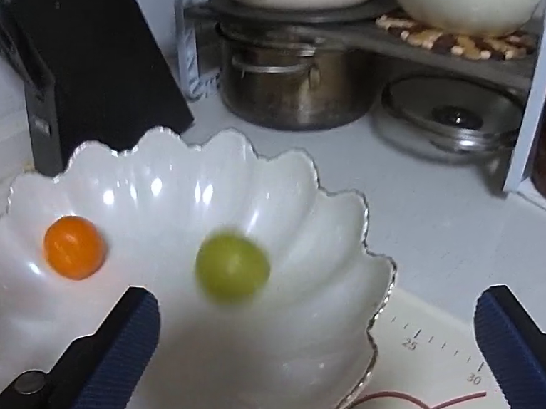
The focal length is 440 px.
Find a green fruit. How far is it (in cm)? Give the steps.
Position in the image: (232, 268)
Opposite edges: (204, 242), (255, 293)
Apparent size = sqrt((255 - 204)^2 + (293 - 242)^2) = 72 px
Real size: about 4.7 cm
Depth = focal length * real size / apparent size = 440 * 4.7 / 72 = 28.7 cm
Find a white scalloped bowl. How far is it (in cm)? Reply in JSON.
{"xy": [237, 387], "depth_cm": 23.2}
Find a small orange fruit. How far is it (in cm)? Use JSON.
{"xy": [74, 245], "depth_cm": 27.9}
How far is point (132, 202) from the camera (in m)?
0.329
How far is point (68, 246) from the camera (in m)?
0.277
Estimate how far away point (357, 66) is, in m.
0.467
